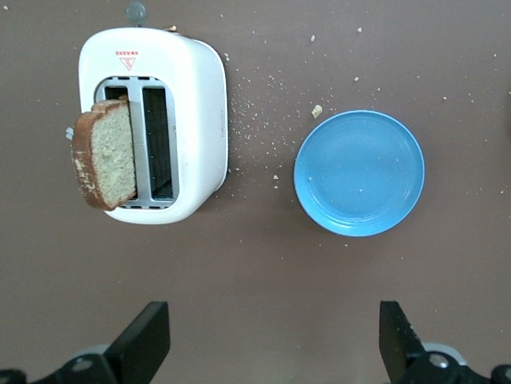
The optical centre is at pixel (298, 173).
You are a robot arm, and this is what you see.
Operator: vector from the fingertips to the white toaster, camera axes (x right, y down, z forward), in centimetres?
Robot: (-12.5, -16.7, 21.4)
